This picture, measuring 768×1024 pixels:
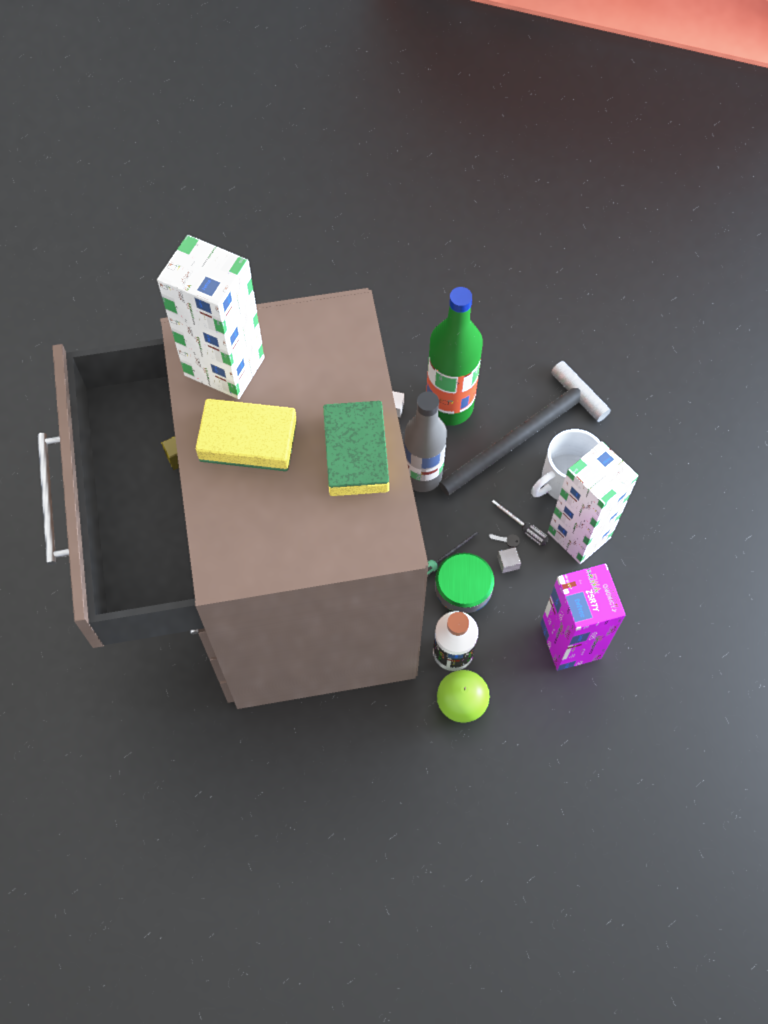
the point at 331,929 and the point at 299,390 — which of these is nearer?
the point at 299,390

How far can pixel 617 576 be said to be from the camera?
182.2 centimetres

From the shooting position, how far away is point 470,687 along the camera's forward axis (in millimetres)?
1684

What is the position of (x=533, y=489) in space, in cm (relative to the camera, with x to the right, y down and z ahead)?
(22.1, -3.3, 182.0)

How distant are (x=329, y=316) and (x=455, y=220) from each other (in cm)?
66.8

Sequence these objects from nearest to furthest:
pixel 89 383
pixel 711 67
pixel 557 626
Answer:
pixel 89 383 < pixel 557 626 < pixel 711 67

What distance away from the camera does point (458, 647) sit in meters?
1.675

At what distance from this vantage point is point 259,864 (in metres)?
1.651

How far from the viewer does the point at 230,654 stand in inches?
59.58

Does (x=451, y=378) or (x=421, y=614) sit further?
(x=451, y=378)

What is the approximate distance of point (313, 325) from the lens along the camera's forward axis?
4.886ft

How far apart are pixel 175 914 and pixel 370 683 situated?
0.404 metres

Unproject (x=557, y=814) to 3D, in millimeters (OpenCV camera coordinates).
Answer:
(237, 414, 1680)

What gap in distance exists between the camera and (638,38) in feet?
7.382

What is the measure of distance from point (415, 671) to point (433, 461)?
305 millimetres

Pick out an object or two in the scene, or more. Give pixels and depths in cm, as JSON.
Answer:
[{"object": "bottle", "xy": [455, 360], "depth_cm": 174.9}]

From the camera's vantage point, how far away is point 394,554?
53.87 inches

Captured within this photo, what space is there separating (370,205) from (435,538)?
62.4 cm
